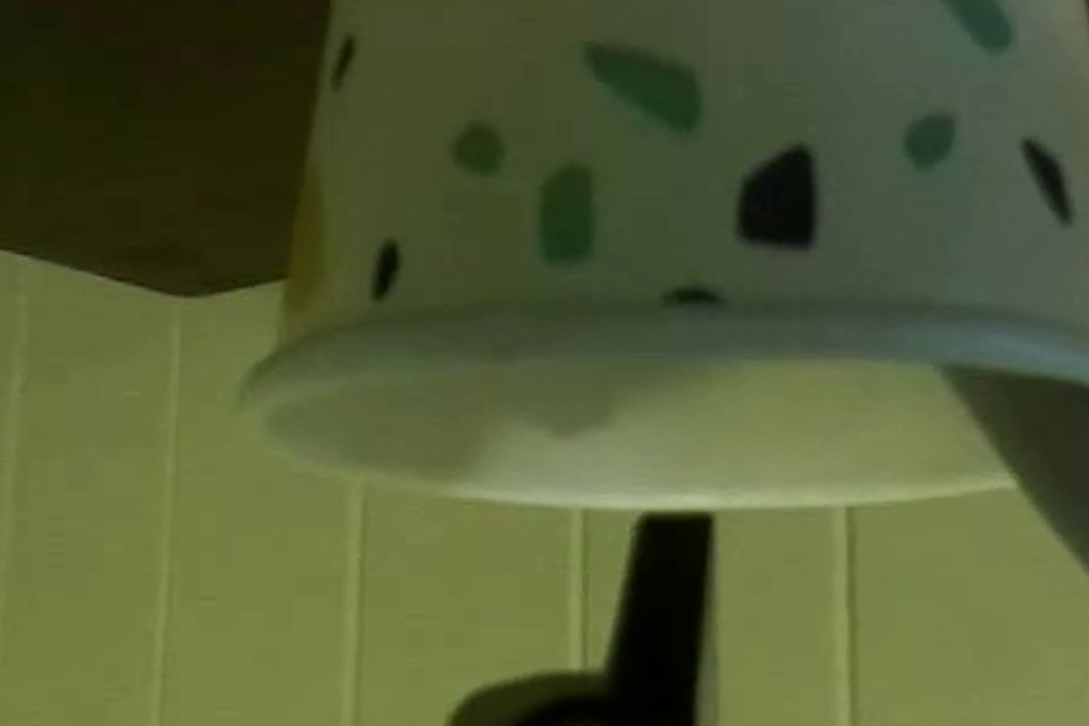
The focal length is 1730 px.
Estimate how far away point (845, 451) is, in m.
0.207
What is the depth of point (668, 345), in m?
0.132
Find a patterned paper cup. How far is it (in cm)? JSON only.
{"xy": [715, 173], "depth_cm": 13.6}
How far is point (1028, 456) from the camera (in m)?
0.164
